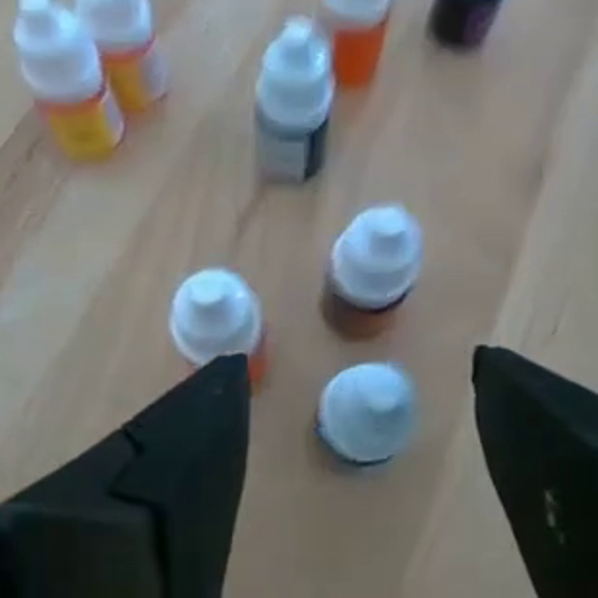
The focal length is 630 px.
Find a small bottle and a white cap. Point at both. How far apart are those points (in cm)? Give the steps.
Small bottle: at (59, 59), depth ≈ 14.1 cm
White cap: at (213, 308), depth ≈ 11.2 cm
Gap in the image plane ≈ 6.6 cm
Depth gap = 14.1 − 11.2 = 2.9 cm
Straight-line distance = √(gap in the image plane² + depth gap²) = √(6.6² + 2.9²) = 7.2 cm
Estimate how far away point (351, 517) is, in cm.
14.4
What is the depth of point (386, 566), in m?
0.141
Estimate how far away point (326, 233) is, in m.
0.171
